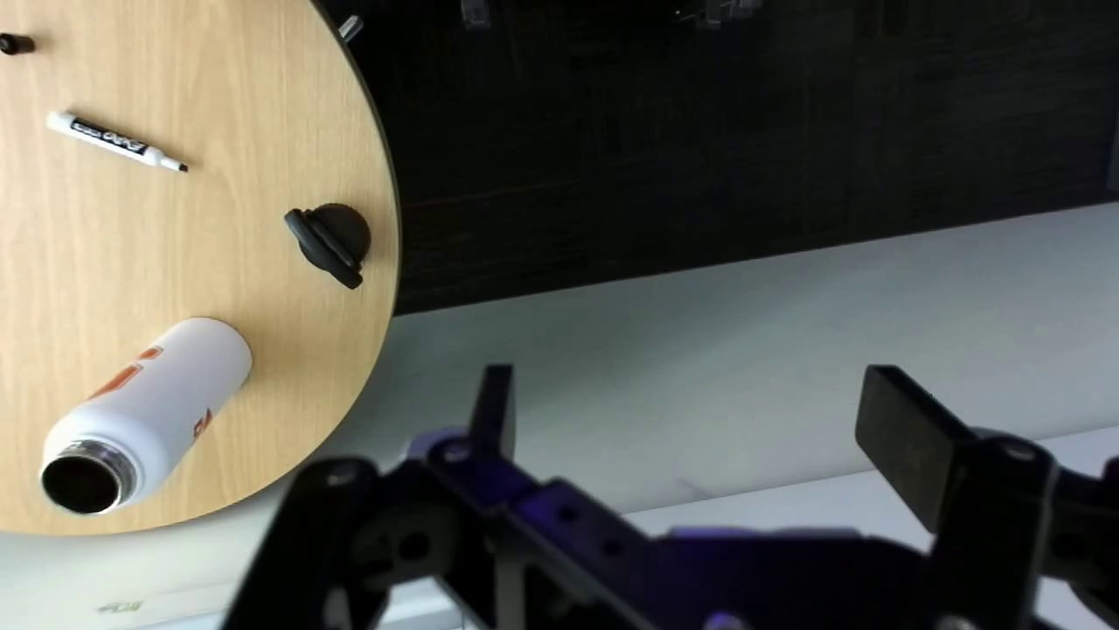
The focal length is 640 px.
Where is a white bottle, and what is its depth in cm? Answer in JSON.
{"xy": [122, 438], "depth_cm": 50.4}
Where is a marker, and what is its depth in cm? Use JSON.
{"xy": [64, 121], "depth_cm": 59.3}
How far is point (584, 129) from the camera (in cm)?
141.8
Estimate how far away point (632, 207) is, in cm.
148.4
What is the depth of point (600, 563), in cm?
8.2
